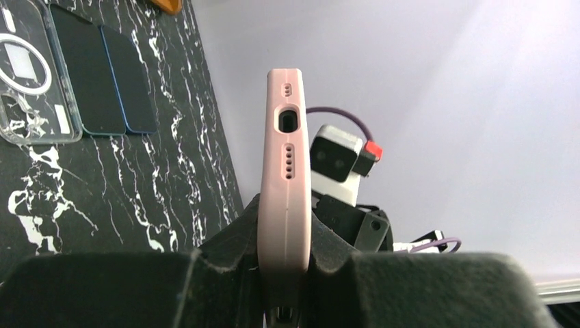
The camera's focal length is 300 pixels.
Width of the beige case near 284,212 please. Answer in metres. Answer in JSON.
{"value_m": 0.014}

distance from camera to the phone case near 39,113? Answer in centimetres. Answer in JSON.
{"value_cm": 27.8}

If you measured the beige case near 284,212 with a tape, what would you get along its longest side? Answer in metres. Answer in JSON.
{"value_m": 0.080}

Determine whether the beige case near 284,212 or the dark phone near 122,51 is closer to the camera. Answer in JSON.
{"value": "beige case"}

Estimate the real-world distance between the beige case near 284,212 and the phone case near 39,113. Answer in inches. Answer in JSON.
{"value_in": 12.4}

